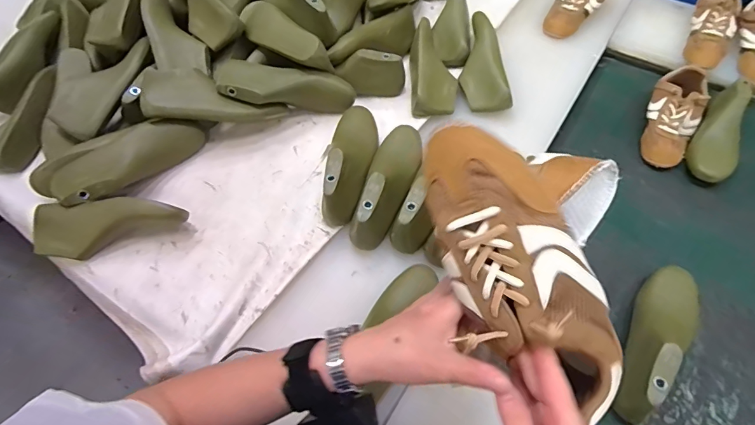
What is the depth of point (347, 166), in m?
0.728
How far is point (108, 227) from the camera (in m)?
0.668
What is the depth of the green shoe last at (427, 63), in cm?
89.5
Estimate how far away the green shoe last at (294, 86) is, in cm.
83.4
